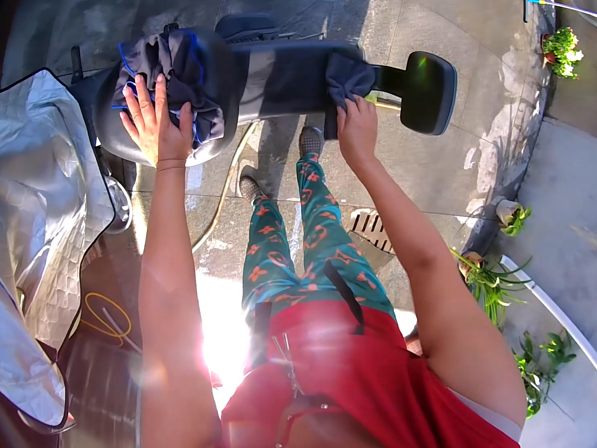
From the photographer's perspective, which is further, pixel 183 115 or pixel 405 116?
pixel 405 116

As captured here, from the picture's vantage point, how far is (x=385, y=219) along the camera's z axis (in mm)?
401

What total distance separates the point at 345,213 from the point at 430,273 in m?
1.056

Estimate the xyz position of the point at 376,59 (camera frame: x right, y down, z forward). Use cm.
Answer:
(35.0, -77.3, 94.0)

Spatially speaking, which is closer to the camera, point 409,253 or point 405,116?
point 409,253

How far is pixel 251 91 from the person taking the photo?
44.3 centimetres

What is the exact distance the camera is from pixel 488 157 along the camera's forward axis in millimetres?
1354

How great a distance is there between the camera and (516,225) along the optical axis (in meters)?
1.450

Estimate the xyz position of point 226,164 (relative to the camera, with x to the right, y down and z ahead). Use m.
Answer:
(-0.334, -0.268, 1.092)

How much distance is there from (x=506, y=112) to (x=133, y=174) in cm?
235.7

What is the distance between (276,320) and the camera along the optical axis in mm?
403

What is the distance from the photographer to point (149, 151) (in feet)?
1.146

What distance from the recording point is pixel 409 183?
1.371m

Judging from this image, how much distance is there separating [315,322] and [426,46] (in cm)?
132.7

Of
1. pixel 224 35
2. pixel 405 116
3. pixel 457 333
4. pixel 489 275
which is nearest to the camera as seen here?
pixel 457 333

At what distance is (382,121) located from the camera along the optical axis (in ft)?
3.681

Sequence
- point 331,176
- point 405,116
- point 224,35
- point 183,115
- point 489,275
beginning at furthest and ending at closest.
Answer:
point 489,275
point 331,176
point 224,35
point 405,116
point 183,115

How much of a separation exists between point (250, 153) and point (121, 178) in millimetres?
671

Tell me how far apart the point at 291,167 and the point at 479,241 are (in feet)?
6.047

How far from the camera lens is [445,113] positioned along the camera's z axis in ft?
1.142

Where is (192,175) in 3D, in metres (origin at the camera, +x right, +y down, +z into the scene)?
(-0.507, -0.221, 1.094)

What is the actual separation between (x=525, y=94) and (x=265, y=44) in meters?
1.948
